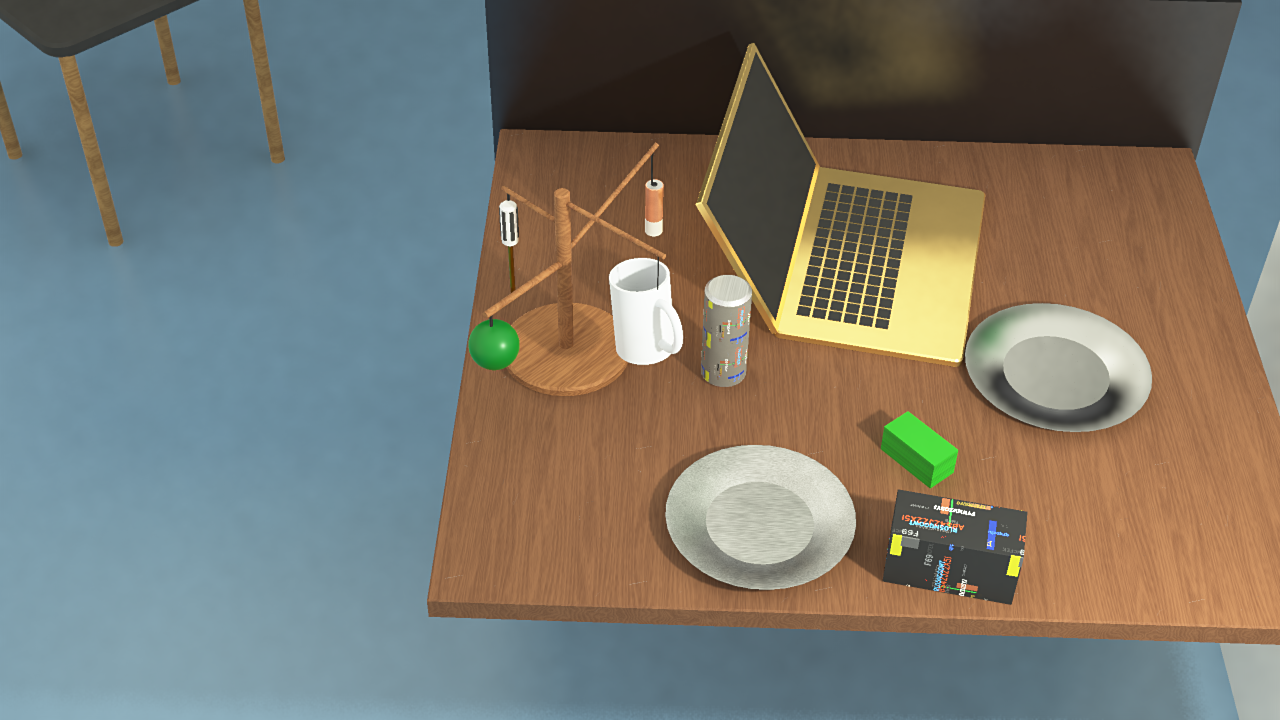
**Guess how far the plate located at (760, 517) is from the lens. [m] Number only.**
1.83

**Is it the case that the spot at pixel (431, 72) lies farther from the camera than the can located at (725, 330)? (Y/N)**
Y

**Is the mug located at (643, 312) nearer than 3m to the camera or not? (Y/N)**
Y

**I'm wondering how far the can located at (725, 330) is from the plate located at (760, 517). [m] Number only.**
0.22

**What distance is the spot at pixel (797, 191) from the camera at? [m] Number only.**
2.17

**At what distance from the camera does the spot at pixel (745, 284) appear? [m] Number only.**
1.90

